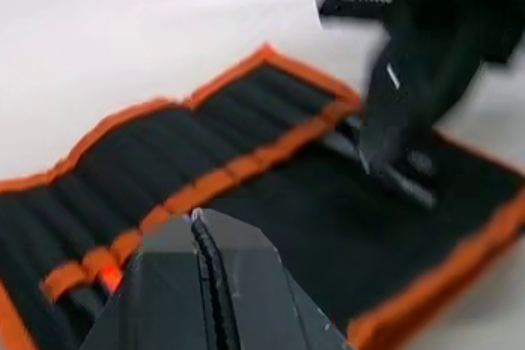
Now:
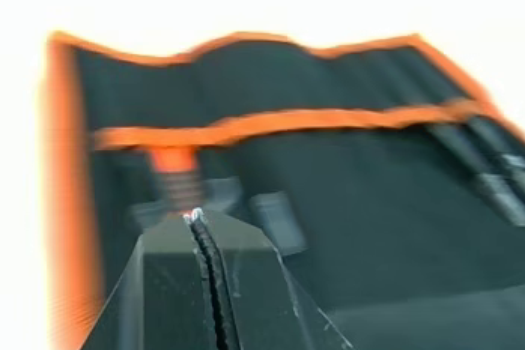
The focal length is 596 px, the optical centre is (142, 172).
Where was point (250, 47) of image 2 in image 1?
[128, 125]
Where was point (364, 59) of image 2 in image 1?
[234, 93]
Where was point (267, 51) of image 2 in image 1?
[146, 124]
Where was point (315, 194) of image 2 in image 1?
hidden
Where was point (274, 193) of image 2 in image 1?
hidden
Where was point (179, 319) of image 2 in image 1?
on the gripper
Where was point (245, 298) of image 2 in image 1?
on the gripper
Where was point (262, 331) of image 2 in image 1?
on the gripper
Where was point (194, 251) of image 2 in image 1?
on the gripper
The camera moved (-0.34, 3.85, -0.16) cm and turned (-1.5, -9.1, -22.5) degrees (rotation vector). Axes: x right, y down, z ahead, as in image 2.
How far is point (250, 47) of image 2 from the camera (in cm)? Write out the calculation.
In image 1: (128, 125)
Lens distortion: small
With the camera's turn undone = (128, 125) rotated by (1.5, 9.1, 22.5) degrees = (243, 126)
Parallax in y = 126 - 47 = 79 px
Pixels from centre = 126 - 172 = -46 px
Depth = (focal length * move down - pixels from centre * move ahead) / parallax = (596 * 3.85 - (-46) * (-0.16)) / 79 = (2294.6 - 7.36) / 79 = 2287.24 / 79 = 29.0 cm
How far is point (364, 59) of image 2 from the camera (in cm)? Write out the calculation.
In image 1: (234, 93)
Lens distortion: small
With the camera's turn undone = (234, 93) rotated by (1.5, 9.1, 22.5) degrees = (360, 136)
Parallax in y = 136 - 59 = 77 px
Pixels from centre = 136 - 172 = -36 px
Depth = (focal length * move down - pixels from centre * move ahead) / parallax = (596 * 3.85 - (-36) * (-0.16)) / 77 = (2294.6 - 5.76) / 77 = 2288.84 / 77 = 29.7 cm
